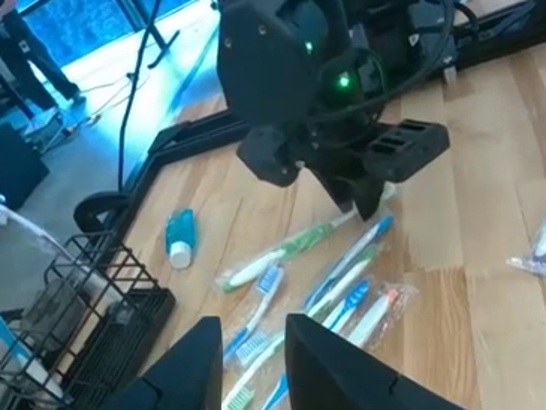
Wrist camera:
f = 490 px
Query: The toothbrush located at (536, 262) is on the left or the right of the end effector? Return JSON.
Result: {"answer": "right"}
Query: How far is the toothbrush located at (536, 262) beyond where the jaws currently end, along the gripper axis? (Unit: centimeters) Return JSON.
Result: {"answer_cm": 20.8}
